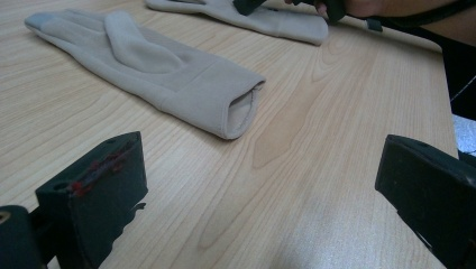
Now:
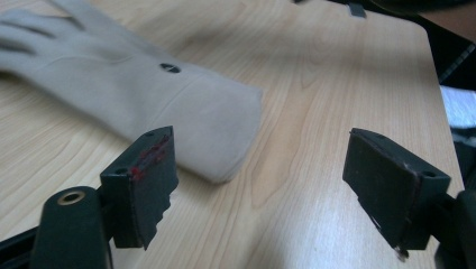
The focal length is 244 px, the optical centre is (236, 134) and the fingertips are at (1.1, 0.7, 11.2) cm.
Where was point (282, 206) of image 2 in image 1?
[280, 170]
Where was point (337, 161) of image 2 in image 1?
[337, 142]
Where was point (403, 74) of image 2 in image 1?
[413, 80]
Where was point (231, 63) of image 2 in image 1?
[249, 55]
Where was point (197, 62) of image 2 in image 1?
[217, 51]
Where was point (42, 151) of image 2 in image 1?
[75, 103]
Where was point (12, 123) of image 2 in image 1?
[55, 80]
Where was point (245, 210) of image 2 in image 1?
[245, 168]
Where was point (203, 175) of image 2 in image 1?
[213, 133]
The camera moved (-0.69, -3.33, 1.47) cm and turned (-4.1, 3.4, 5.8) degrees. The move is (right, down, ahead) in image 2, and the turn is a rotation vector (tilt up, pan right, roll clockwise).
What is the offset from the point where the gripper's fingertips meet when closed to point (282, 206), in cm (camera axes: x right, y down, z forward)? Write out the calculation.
In image 1: (280, 170)
Lens distortion: small
Corrected for the turn = (280, 170) rotated by (4.1, -3.4, -5.8) degrees = (267, 148)
Parallax in y = 148 - 206 = -58 px
Pixels from centre = 148 - 134 = 14 px
Depth = (focal length * move down - pixels from centre * move ahead) / parallax = (244 * (-3.33) - 14 * 1.47) / (-58) = (-812.52 - 20.58) / (-58) = -833.1 / (-58) = 14.4 cm
Right of the camera = (x - centre x) * depth / focal length = (282 - 236) * 14.4 / 244 = 2.7 cm
Down from the camera = (y - centre y) * depth / focal length = (206 - 134) * 14.4 / 244 = 4.2 cm
Offset = (right, down, depth) - fingertips = (2.7, 4.2, 14.4) - (1.1, 0.7, 11.2) = (1.6, 3.5, 3.2) cm
If I closed now, would that point be between the fingertips? no
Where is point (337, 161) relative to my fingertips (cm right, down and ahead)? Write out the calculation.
In image 1: (337, 142)
Lens distortion: small
Corrected for the turn = (337, 142) rotated by (4.1, -3.4, -5.8) degrees = (320, 115)
Parallax in y = 115 - 161 = -46 px
Pixels from centre = 115 - 134 = -19 px
Depth = (focal length * move down - pixels from centre * move ahead) / parallax = (244 * (-3.33) - (-19) * 1.47) / (-46) = (-812.52 - (-27.93)) / (-46) = -784.59 / (-46) = 17.1 cm
Right of the camera = (x - centre x) * depth / focal length = (337 - 236) * 17.1 / 244 = 7.1 cm
Down from the camera = (y - centre y) * depth / focal length = (161 - 134) * 17.1 / 244 = 1.9 cm
Offset = (right, down, depth) - fingertips = (7.1, 1.9, 17.1) - (1.1, 0.7, 11.2) = (6.0, 1.2, 5.9) cm
If I closed now, would that point be between the fingertips? no
